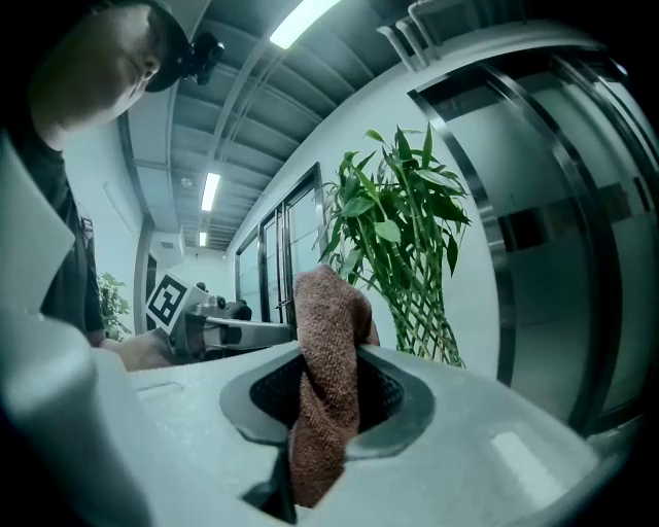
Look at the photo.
* **nearest to cam (the surface at [369, 232]|the surface at [281, 305]):** The surface at [369, 232]
* **the surface at [210, 184] camera range:** 202 cm
* **depth at the surface at [470, 279]:** 62 cm
* **the surface at [400, 356] camera depth:** 7 cm
* **nearest to cam (the surface at [332, 311]|the surface at [470, 338]):** The surface at [332, 311]
* **real distance the surface at [470, 338] to the surface at [470, 279]:** 30 cm
